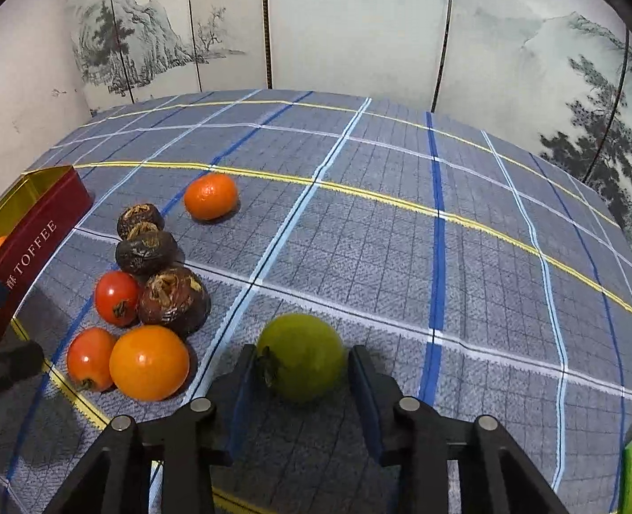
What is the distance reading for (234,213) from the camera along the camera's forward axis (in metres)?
0.193

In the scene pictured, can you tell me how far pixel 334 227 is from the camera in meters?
0.185

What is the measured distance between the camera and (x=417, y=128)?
335 mm

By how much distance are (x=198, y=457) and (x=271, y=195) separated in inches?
7.38

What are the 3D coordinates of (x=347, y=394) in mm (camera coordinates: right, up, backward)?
(15, -62, -112)

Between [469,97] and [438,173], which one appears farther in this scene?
[469,97]

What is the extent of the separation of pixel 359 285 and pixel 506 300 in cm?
10.3

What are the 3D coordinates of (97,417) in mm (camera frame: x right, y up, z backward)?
(-115, -81, -90)

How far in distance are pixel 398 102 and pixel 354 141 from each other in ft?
1.768

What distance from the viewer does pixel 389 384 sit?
8.6 centimetres

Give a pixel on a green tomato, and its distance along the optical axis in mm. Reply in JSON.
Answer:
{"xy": [301, 357], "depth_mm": 92}

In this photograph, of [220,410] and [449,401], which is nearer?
[220,410]

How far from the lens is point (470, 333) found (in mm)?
133

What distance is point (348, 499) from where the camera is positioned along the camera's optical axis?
79mm

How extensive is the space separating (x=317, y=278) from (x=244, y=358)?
2.72 inches

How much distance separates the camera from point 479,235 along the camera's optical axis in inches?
7.42

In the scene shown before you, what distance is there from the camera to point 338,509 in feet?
0.248

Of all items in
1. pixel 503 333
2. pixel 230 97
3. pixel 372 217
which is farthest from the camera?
pixel 230 97
